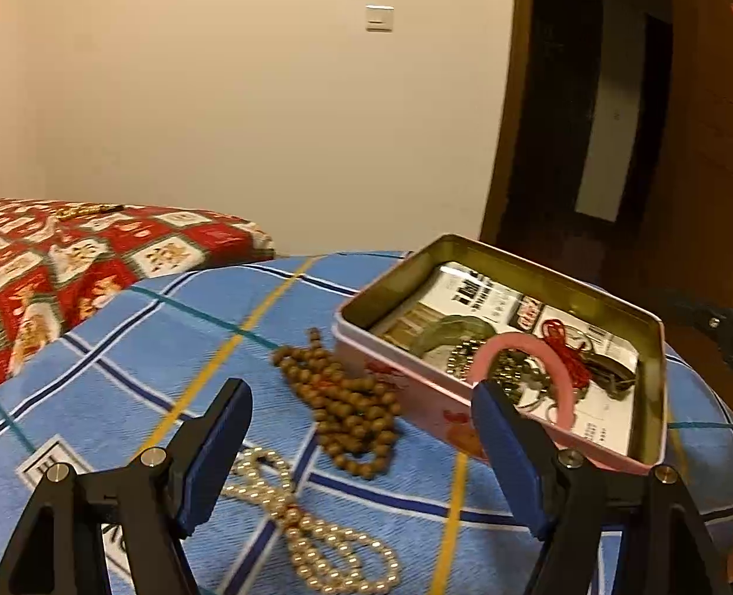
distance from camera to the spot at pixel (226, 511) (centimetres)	13.6
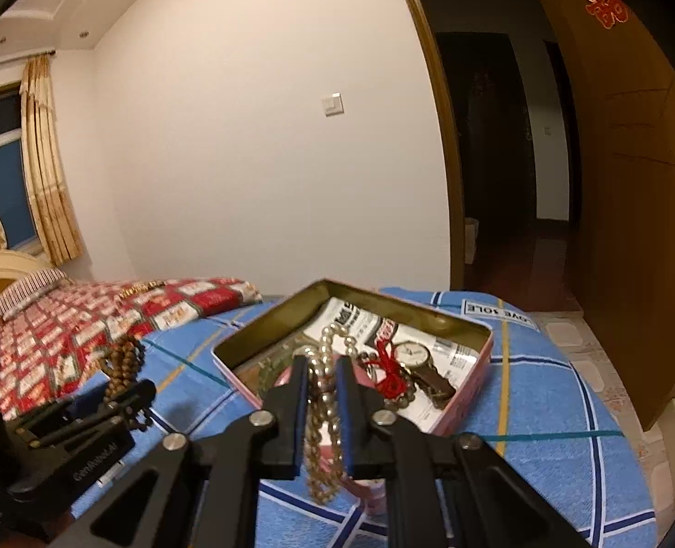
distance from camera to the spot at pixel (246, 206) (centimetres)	138.1
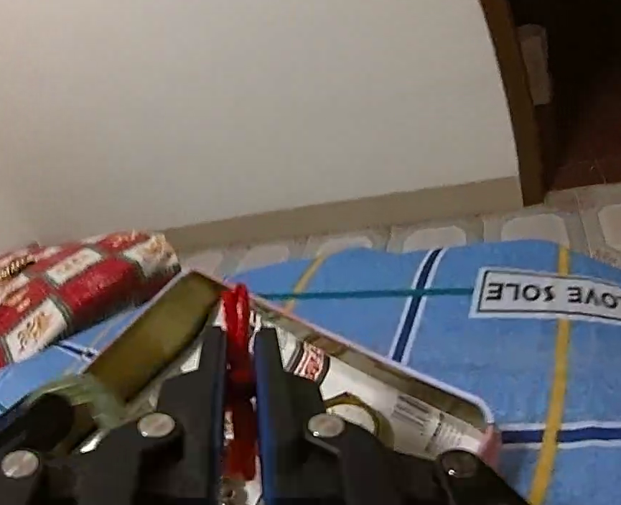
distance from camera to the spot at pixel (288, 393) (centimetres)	9.0
